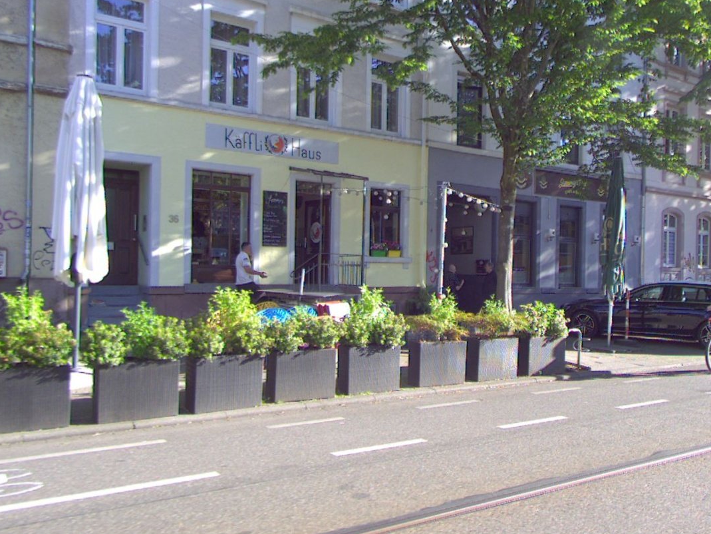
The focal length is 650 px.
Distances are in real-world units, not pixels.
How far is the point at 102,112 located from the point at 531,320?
906 centimetres

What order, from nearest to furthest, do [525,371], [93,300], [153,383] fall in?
[153,383], [525,371], [93,300]

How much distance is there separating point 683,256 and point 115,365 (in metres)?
22.7

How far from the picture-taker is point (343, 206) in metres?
16.2

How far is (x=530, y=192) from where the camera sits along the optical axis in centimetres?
1961

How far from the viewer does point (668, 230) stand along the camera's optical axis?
78.6ft

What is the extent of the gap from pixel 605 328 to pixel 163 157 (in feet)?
38.4

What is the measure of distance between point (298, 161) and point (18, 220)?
19.7ft

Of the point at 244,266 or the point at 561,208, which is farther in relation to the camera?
the point at 561,208

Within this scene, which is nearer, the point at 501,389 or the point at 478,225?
the point at 501,389

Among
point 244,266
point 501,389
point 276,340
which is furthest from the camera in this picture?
point 244,266

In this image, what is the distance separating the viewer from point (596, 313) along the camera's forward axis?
51.8 ft

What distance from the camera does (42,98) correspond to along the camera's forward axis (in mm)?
12486

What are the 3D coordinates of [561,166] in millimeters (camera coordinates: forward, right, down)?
(20278, 6456, -3020)

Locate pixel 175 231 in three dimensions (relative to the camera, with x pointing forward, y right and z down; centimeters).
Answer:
(1396, -376, -71)

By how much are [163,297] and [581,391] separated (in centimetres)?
879

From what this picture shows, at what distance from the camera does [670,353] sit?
12869 millimetres

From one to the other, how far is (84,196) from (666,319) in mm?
12554

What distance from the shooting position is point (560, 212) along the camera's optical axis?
20.6 metres

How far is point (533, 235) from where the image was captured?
64.7ft

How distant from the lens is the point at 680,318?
14.8 meters

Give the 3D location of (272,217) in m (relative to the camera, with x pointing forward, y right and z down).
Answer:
(15.09, -1.89, -1.09)

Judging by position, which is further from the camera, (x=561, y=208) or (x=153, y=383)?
(x=561, y=208)
